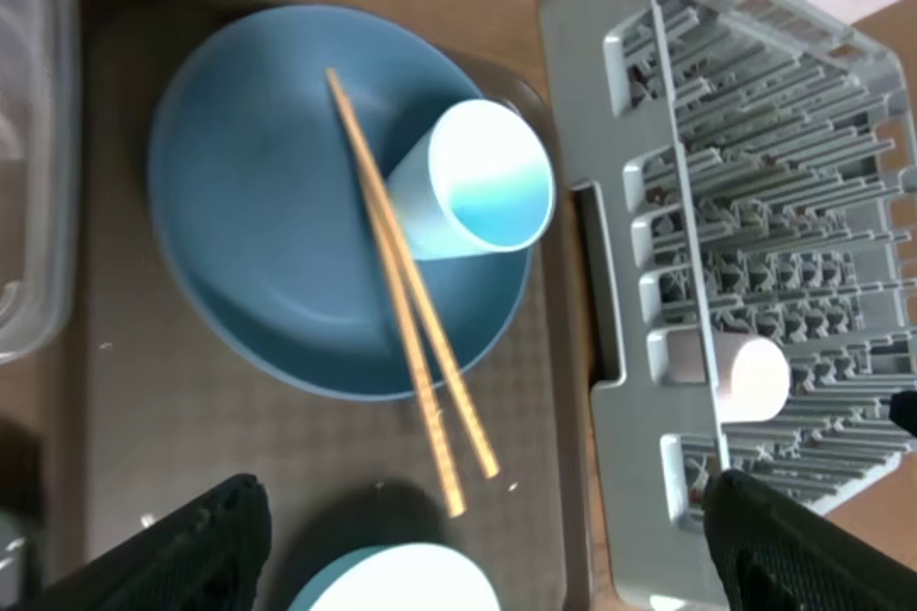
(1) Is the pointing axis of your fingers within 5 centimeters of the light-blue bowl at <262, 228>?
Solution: No.
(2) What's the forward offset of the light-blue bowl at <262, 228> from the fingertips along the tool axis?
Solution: Still 0.206 meters.
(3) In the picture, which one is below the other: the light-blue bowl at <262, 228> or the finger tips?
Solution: The finger tips appear below the light-blue bowl at <262, 228> in the picture.
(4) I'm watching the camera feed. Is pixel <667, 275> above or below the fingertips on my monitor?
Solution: Pixel <667, 275> appears above the fingertips in the 2D image.
